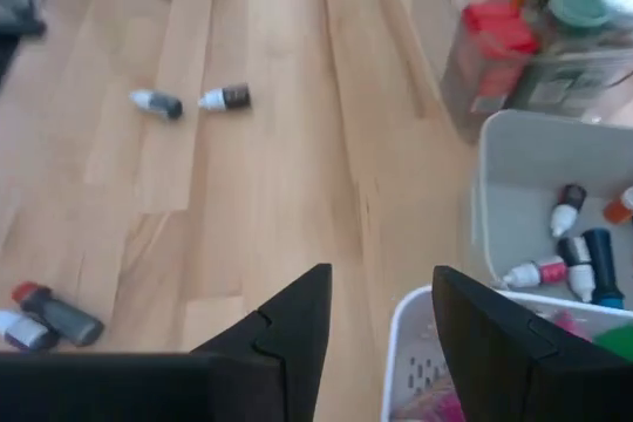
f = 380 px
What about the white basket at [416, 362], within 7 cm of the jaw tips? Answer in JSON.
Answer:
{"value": false}
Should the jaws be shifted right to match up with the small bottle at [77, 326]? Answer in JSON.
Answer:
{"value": false}
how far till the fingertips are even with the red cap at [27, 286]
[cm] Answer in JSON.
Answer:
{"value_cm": 13.3}
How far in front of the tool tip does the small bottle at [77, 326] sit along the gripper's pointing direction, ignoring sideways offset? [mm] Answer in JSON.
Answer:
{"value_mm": 112}
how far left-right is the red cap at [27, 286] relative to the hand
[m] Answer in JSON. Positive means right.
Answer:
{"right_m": -0.240}
